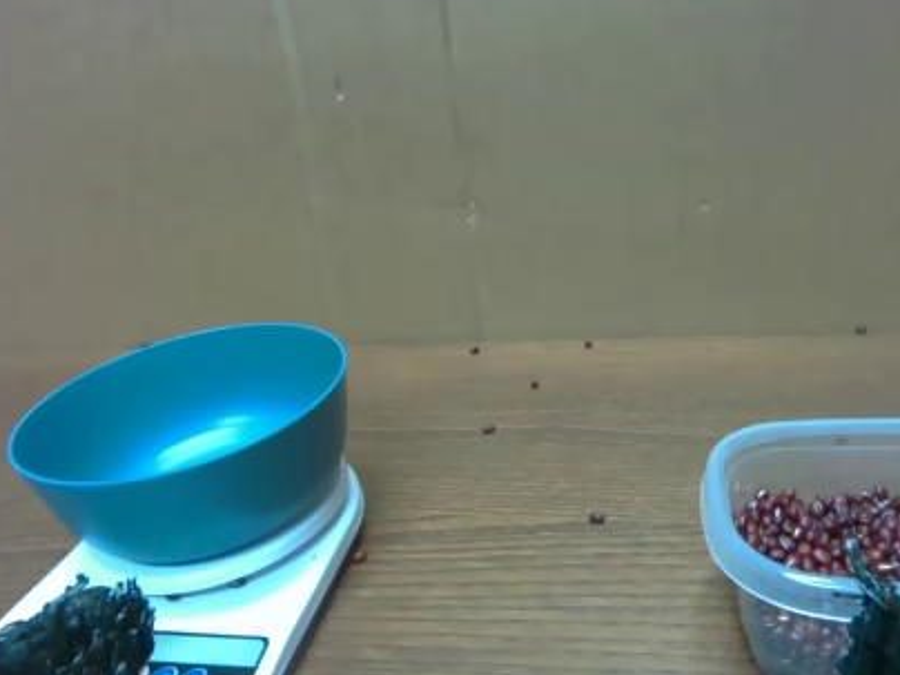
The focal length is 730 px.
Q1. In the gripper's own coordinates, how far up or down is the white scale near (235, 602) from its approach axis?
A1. 17.5 cm down

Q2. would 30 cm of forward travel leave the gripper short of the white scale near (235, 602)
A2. no

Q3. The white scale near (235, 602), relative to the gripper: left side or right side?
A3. left

